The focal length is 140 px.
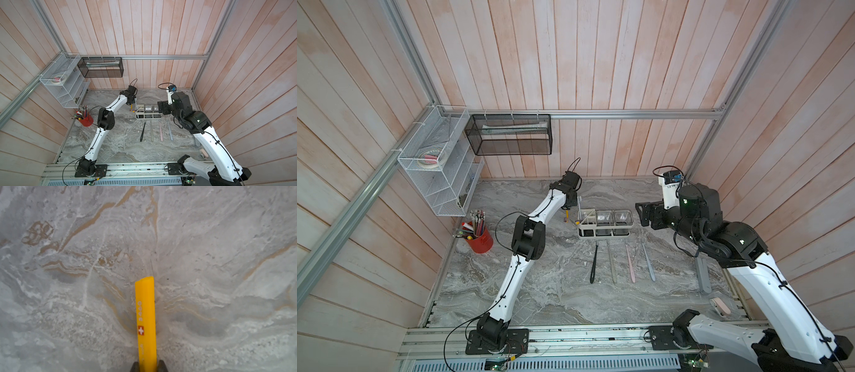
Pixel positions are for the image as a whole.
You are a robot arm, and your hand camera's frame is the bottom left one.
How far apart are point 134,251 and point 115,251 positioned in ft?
0.046

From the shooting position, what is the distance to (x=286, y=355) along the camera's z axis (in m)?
0.093

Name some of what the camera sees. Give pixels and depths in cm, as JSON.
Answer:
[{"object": "yellow toothbrush", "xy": [145, 316], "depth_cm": 8.2}]

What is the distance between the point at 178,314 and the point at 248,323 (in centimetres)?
5.1

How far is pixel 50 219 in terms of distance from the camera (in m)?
0.106

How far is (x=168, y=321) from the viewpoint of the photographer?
0.317 ft

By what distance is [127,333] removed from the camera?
96 millimetres

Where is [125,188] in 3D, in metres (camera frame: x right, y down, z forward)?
(-0.018, -0.063, 0.109)

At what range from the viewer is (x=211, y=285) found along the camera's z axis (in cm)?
9.9

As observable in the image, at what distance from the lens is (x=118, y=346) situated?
0.095 m

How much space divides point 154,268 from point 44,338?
0.304 ft

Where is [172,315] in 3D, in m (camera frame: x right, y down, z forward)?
(0.017, 0.025, 0.097)

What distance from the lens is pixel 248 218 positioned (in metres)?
0.105

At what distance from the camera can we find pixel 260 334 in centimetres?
9.5

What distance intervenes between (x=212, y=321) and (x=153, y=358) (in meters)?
0.049
